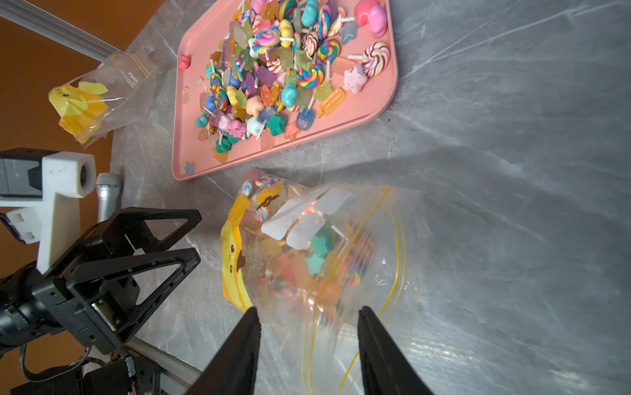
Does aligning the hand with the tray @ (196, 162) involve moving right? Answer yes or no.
No.

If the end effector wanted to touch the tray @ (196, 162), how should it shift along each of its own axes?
Left by 19.0 cm, down by 3.4 cm, forward by 28.6 cm.

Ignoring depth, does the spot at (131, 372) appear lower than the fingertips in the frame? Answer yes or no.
Yes.

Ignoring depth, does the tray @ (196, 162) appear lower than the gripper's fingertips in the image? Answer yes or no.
No.

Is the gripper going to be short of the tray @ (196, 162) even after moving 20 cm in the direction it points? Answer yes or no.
Yes.

